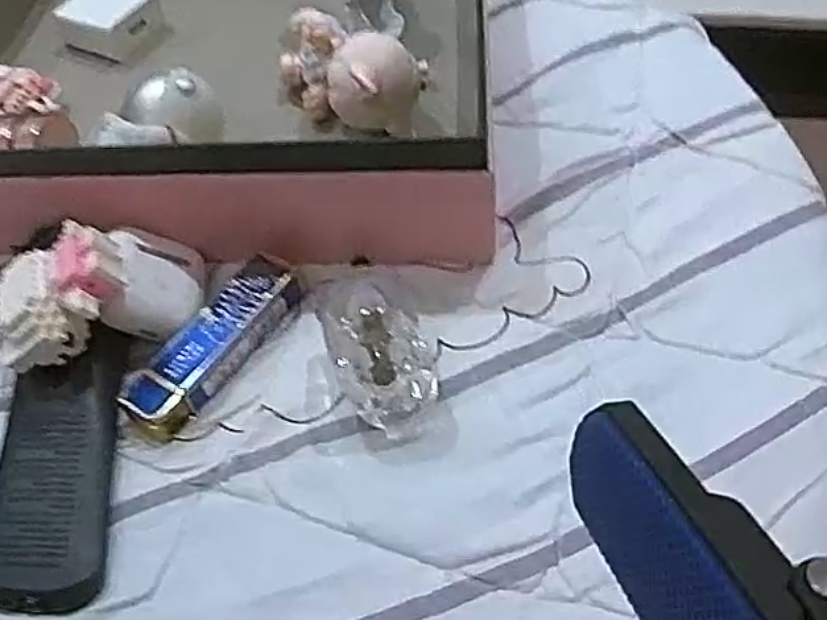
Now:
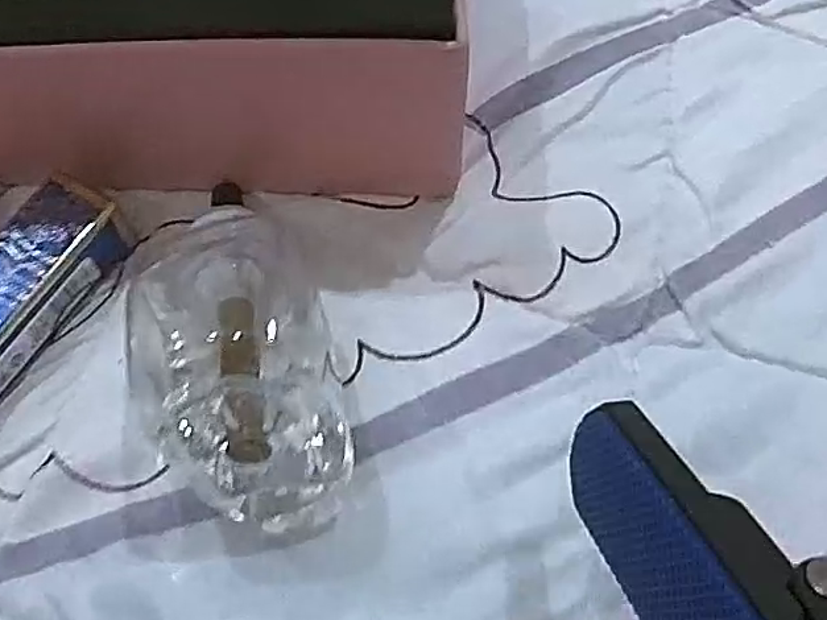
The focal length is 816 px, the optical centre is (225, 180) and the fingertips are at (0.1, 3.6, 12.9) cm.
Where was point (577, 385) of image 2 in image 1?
[561, 359]
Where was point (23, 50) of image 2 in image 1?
[229, 176]
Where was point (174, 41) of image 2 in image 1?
[325, 173]
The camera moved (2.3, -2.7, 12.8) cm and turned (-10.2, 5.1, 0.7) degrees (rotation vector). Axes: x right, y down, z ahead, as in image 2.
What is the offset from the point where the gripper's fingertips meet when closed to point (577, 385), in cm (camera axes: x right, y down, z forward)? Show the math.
Same point in image 1: (561, 359)
Lens distortion: noticeable, but triangulation still works here
Corrected for the turn = (561, 359) rotated by (10.2, -5.1, -0.7) degrees = (474, 204)
Parallax in y = 204 - 385 = -181 px
Pixels from centre = 204 - 180 = 24 px
Depth = (focal length × move down - pixels from centre × move ahead) / parallax = (816 × (-2.7) - 24 × 12.8) / (-181) = (-2203.2 - 307.2) / (-181) = -2510.4 / (-181) = 13.9 cm
Right of the camera ≈ 6.6 cm
Down from the camera ≈ 3.8 cm
Offset = (right, down, depth) - fingertips = (6.6, 3.8, 13.9) - (0.1, 3.6, 12.9) = (6.5, 0.2, 1.0) cm
Between the fingers? no
